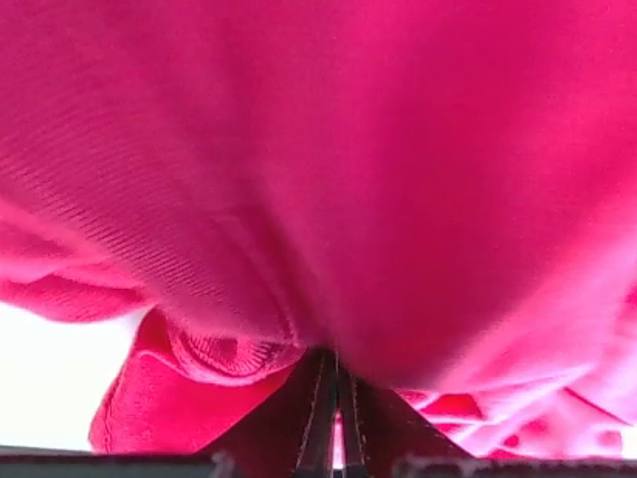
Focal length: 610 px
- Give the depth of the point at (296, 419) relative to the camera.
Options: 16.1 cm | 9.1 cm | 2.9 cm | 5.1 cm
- 9.1 cm
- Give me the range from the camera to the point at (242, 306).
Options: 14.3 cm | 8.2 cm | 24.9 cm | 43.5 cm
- 14.3 cm
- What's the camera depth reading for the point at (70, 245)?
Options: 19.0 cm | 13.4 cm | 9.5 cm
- 13.4 cm
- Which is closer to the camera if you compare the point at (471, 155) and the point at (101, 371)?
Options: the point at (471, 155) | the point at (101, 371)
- the point at (471, 155)
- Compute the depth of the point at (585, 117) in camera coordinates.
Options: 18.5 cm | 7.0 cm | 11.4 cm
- 11.4 cm
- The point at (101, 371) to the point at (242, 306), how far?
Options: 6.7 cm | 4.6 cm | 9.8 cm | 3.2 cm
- 9.8 cm
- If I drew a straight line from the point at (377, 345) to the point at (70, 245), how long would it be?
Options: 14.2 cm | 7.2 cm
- 7.2 cm
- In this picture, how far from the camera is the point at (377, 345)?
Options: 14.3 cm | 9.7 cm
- 14.3 cm
